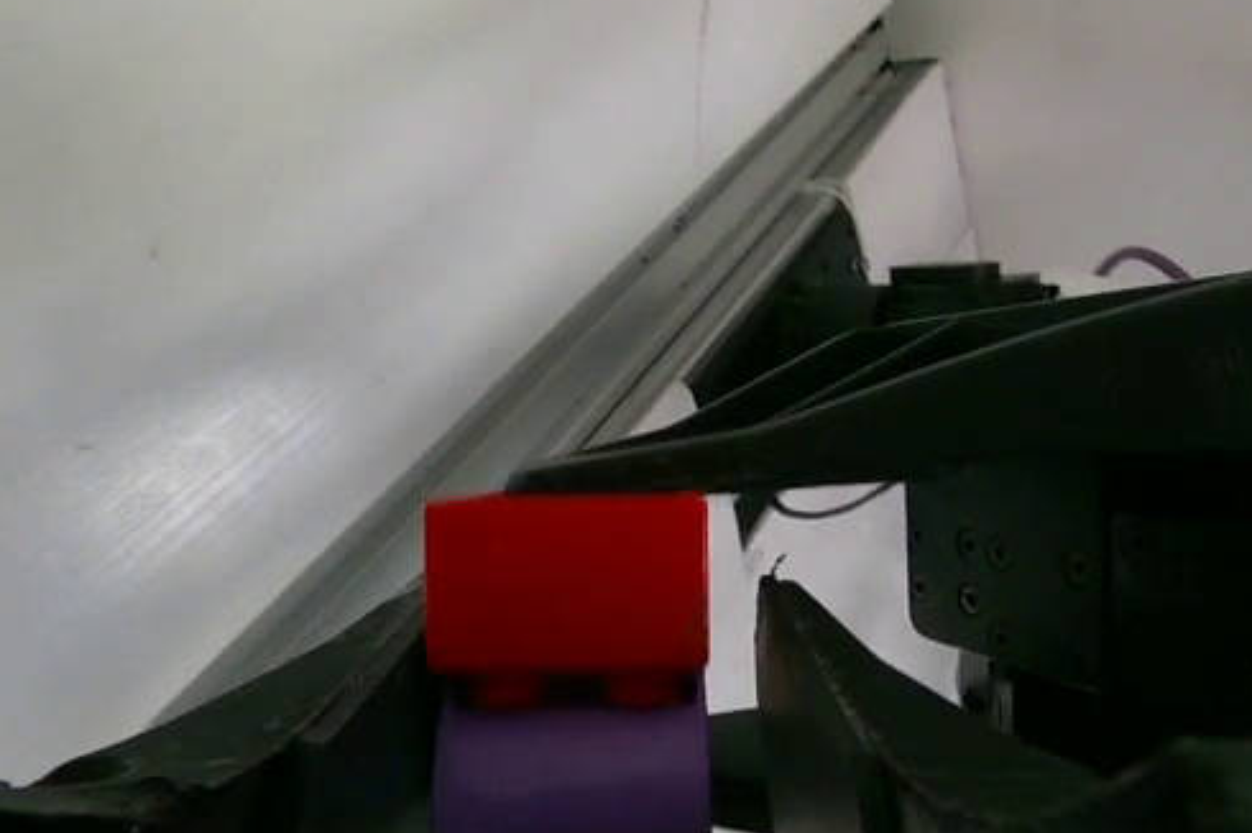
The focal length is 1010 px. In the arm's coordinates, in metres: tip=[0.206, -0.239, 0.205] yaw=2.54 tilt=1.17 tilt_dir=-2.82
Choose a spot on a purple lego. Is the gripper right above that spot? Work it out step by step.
Purple lego: at (568, 775)
Going straight down, the gripper lands at: (33, 514)
Gap right in the image ≈ -0.029 m, ignoring height (the point only appears right of the landing spot because of the viewpoint)
Gap up in the image ≈ -0.016 m
Image right, in the arm's axes = (cos(yaw), sin(yaw)) = (cos(2.54), sin(2.54)) = (-0.824, 0.566)
Image up, in the arm's axes = (-sin(yaw), cos(yaw)) = (-0.566, -0.824)
Move = gap right × image right + gap up × image up = -0.029 × (-0.824, 0.566) + (-0.016) × (-0.566, -0.824) = (0.033, -0.003) m
Target = tip + move = (0.206, -0.239) + (0.033, -0.003) = (0.239, -0.242) m
Distance to move = √(0.033² + (-0.003)²) = 0.033 m
Lined up (within 0.02 m)? 0.033 ≥ 0.02, so no
